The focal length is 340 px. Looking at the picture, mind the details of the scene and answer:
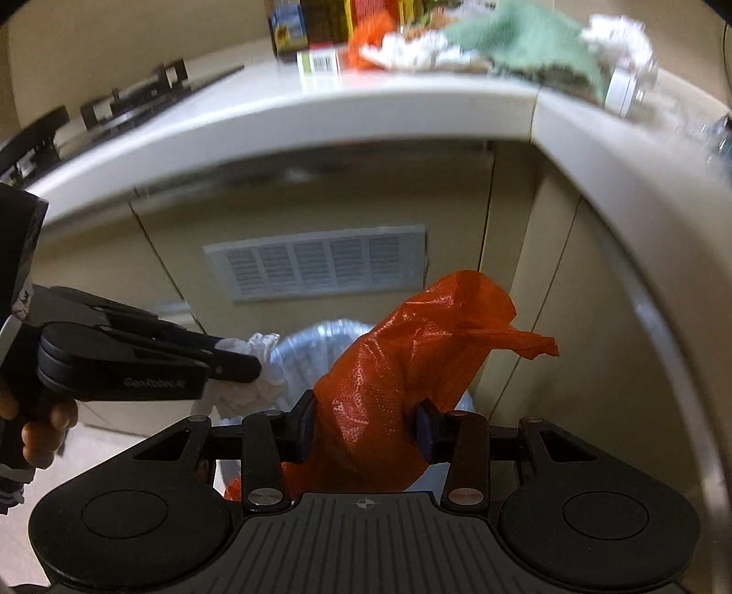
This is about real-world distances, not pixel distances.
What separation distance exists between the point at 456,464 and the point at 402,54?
29.9 centimetres

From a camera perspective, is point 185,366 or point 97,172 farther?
point 97,172

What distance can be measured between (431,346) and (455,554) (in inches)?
3.41

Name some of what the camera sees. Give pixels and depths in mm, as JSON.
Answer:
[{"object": "orange bag", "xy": [403, 365], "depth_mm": 123}]

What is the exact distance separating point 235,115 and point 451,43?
0.631 feet

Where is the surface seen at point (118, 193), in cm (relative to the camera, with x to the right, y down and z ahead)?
(-23.8, -11.8, 25.5)

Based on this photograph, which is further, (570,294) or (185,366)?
(570,294)

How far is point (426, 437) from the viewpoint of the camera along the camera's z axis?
0.325 ft

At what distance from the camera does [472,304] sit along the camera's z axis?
0.134 metres

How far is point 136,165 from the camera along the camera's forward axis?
233 millimetres

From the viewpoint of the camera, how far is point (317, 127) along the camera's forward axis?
0.222 metres

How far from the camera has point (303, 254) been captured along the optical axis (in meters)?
0.342

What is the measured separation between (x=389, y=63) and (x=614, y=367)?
0.297 meters

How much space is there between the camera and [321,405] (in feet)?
0.408

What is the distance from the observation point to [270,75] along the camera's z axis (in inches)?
13.96

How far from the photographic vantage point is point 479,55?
221 mm

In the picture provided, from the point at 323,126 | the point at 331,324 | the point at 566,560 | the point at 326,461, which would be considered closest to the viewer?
the point at 566,560

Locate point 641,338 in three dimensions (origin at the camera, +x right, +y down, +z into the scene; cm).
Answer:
(15.4, 1.3, 14.3)
